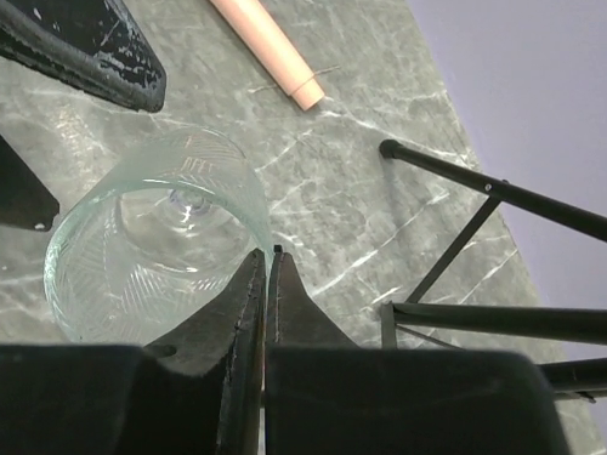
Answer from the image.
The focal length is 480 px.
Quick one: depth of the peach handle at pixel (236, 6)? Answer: 16.0 in
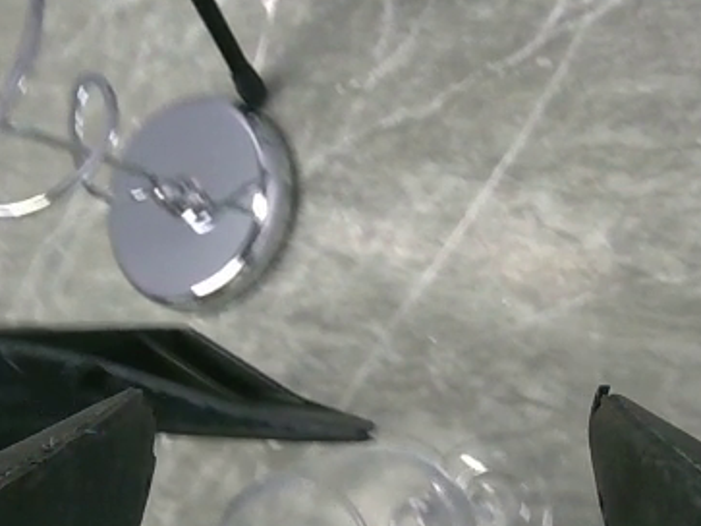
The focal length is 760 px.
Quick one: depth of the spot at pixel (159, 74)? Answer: 22.6 in
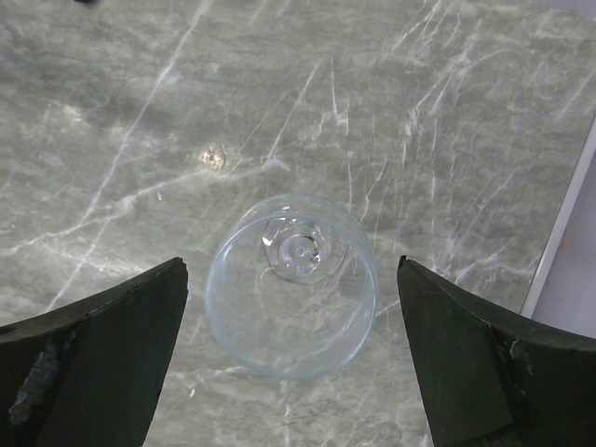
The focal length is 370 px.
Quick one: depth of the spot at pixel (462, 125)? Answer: 12.4 in
